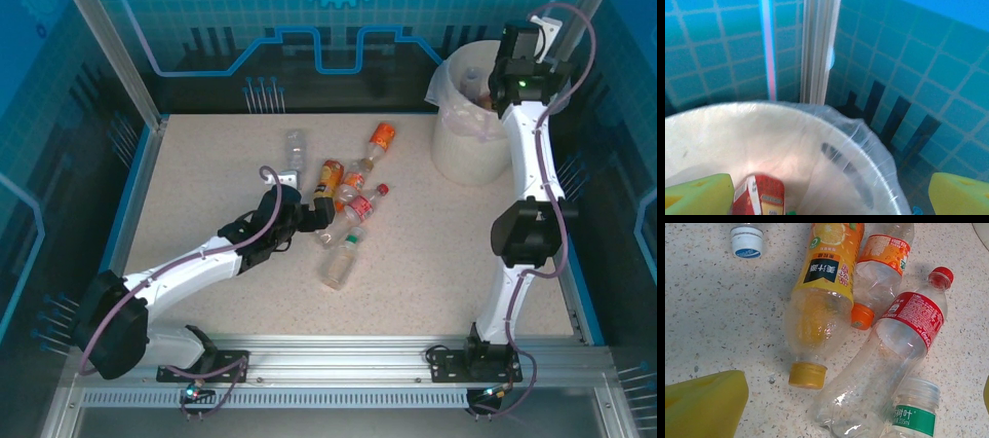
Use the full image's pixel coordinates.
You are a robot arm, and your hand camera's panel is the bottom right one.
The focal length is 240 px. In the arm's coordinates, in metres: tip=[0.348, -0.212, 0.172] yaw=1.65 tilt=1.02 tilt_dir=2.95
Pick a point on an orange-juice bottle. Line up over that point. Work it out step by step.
Orange-juice bottle: pixel (824, 285)
Where the gripper would land: (797, 406)
Gap right in the image ≈ 0.001 m
Gap up in the image ≈ 0.097 m
Image right, in the arm's axes = (cos(yaw), sin(yaw)) = (cos(1.65), sin(1.65)) = (-0.079, 0.997)
Image up, in the arm's axes = (-sin(yaw), cos(yaw)) = (-0.997, -0.079)
Move = gap right · image right + gap up · image up = 0.001 · (-0.079, 0.997) + 0.097 · (-0.997, -0.079) = (-0.097, -0.007) m
Goal = tip + move = (0.348, -0.212) + (-0.097, -0.007) = (0.251, -0.219) m
Distance to move = √((-0.097)² + (-0.007)²) = 0.097 m
Already lined up (within 0.02 m)? 0.097 ≥ 0.02, so no
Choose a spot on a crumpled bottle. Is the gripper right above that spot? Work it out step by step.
Crumpled bottle: pixel (880, 266)
Where the gripper would land: (797, 406)
Gap right in the image ≈ 0.064 m
Gap up in the image ≈ 0.143 m
Image right, in the arm's axes = (cos(yaw), sin(yaw)) = (cos(1.65), sin(1.65)) = (-0.079, 0.997)
Image up, in the arm's axes = (-sin(yaw), cos(yaw)) = (-0.997, -0.079)
Move = gap right · image right + gap up · image up = 0.064 · (-0.079, 0.997) + 0.143 · (-0.997, -0.079) = (-0.148, 0.053) m
Goal = tip + move = (0.348, -0.212) + (-0.148, 0.053) = (0.200, -0.159) m
Distance to move = √((-0.148)² + 0.053²) = 0.157 m
Lined up (within 0.02 m)? 0.157 ≥ 0.02, so no
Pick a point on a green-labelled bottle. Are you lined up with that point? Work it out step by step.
Green-labelled bottle: pixel (910, 417)
Where the gripper would land: (797, 406)
Gap right in the image ≈ 0.094 m
Gap up in the image ≈ -0.007 m
Image right, in the arm's axes = (cos(yaw), sin(yaw)) = (cos(1.65), sin(1.65)) = (-0.079, 0.997)
Image up, in the arm's axes = (-sin(yaw), cos(yaw)) = (-0.997, -0.079)
Move = gap right · image right + gap up · image up = 0.094 · (-0.079, 0.997) + (-0.007) · (-0.997, -0.079) = (0.000, 0.094) m
Goal = tip + move = (0.348, -0.212) + (0.000, 0.094) = (0.348, -0.118) m
Distance to move = √(0.000² + 0.094²) = 0.094 m
Lined up (within 0.02 m)? 0.094 ≥ 0.02, so no
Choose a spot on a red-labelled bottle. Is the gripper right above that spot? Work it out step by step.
Red-labelled bottle: pixel (908, 325)
Where the gripper would land: (797, 406)
Gap right in the image ≈ 0.087 m
Gap up in the image ≈ 0.073 m
Image right, in the arm's axes = (cos(yaw), sin(yaw)) = (cos(1.65), sin(1.65)) = (-0.079, 0.997)
Image up, in the arm's axes = (-sin(yaw), cos(yaw)) = (-0.997, -0.079)
Move = gap right · image right + gap up · image up = 0.087 · (-0.079, 0.997) + 0.073 · (-0.997, -0.079) = (-0.080, 0.081) m
Goal = tip + move = (0.348, -0.212) + (-0.080, 0.081) = (0.268, -0.131) m
Distance to move = √((-0.080)² + 0.081²) = 0.114 m
Lined up (within 0.02 m)? 0.114 ≥ 0.02, so no
